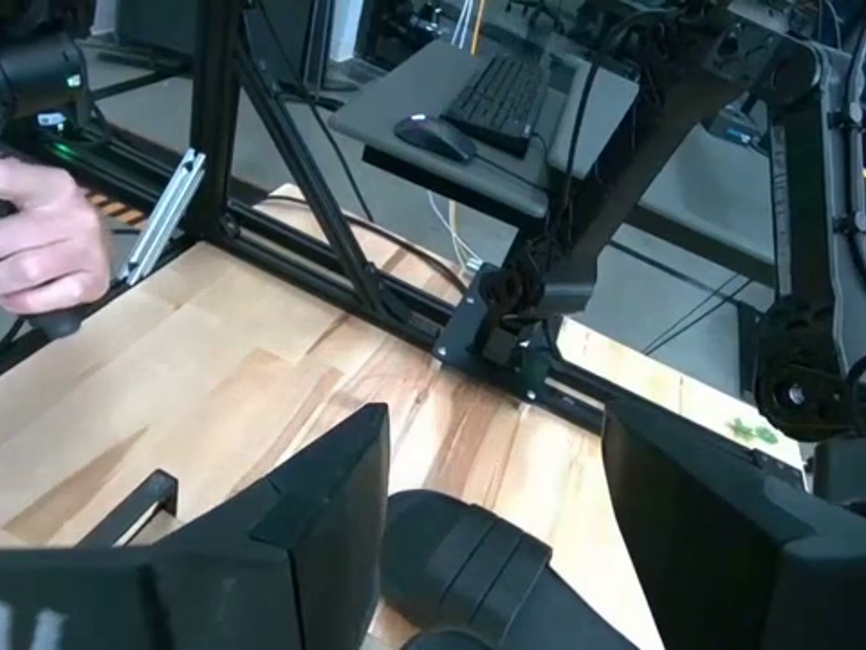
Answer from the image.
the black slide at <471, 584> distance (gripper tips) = 0.33 m
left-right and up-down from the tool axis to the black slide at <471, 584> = right by 0.01 m / down by 0.25 m
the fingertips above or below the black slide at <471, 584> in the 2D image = above
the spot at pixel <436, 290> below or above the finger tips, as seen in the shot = above
